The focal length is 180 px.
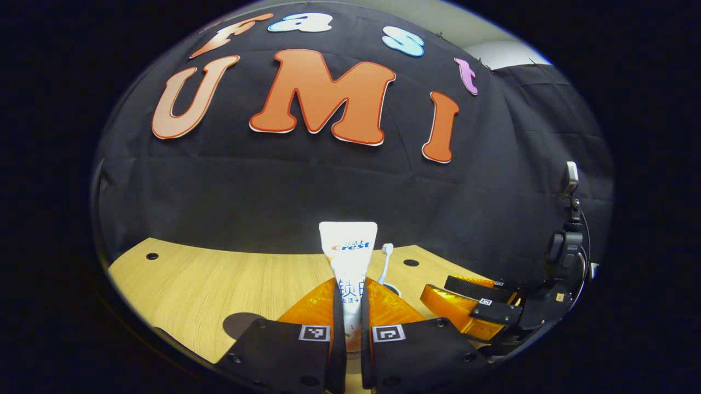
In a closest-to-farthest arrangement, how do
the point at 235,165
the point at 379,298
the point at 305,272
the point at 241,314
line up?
the point at 379,298 < the point at 241,314 < the point at 235,165 < the point at 305,272

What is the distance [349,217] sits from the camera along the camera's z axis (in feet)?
1.790

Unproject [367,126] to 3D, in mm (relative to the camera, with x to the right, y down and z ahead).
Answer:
(47, -241, 449)

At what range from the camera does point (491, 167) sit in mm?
690

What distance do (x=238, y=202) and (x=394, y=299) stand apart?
457 mm

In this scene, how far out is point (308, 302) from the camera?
9.0cm

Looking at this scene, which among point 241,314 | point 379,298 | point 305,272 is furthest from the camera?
point 305,272

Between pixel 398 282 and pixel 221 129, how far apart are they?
68.8cm

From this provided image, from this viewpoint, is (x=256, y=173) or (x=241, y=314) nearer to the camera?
(x=241, y=314)

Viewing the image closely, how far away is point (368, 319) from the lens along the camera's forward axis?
0.239 ft

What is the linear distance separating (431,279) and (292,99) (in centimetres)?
72.8

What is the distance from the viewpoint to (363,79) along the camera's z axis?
1.272 feet

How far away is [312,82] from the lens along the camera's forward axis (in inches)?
13.75

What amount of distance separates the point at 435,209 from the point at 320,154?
541 millimetres

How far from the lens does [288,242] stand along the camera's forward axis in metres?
0.506

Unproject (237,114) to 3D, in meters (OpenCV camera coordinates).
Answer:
(-0.280, -0.247, 0.317)

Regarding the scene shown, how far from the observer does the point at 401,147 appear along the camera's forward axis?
0.523 meters

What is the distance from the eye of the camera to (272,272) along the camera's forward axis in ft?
1.405

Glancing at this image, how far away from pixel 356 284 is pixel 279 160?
39.8 cm

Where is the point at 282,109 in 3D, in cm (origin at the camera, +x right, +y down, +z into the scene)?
(-16.7, -26.0, 35.3)

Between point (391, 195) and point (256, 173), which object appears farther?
point (391, 195)

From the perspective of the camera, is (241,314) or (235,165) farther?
(235,165)

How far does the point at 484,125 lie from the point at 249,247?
1225mm
